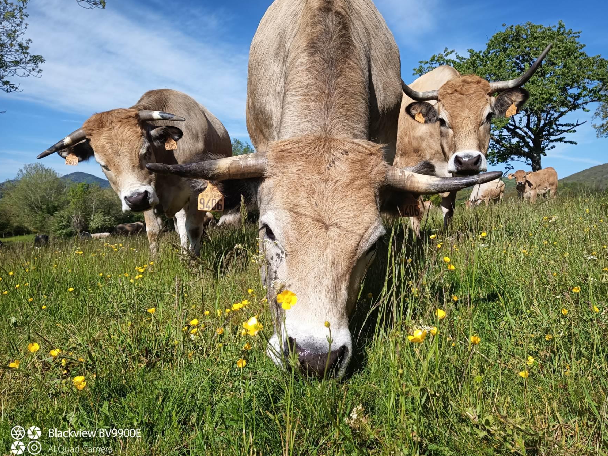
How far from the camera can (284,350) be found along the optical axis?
2218 millimetres

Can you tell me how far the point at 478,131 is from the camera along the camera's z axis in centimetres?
732

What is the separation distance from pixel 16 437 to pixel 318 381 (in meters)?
1.59

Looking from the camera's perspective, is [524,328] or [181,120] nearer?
[524,328]

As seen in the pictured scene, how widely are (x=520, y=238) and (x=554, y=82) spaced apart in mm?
35201

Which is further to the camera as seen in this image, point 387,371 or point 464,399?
point 387,371

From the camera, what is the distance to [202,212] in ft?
25.5

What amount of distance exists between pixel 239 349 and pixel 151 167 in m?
1.60

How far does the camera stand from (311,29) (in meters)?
3.93

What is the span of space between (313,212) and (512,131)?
40012 mm

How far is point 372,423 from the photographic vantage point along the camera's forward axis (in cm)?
194

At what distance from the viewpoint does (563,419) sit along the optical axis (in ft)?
6.04

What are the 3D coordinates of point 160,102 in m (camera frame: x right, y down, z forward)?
(-3.10, -2.71, 7.78)

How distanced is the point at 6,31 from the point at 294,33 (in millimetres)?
20672

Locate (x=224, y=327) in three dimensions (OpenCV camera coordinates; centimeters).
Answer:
(-65, 81, 292)

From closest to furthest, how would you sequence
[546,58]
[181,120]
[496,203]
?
[181,120] < [496,203] < [546,58]

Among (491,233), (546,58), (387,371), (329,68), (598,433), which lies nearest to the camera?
(598,433)

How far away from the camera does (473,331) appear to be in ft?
9.06

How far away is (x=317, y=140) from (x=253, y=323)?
1.61 m

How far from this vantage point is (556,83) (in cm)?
3143

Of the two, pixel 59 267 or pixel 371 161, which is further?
pixel 59 267

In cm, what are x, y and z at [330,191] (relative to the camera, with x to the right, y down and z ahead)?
(19, -27, 263)

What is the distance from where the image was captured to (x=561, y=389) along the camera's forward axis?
2.02 metres
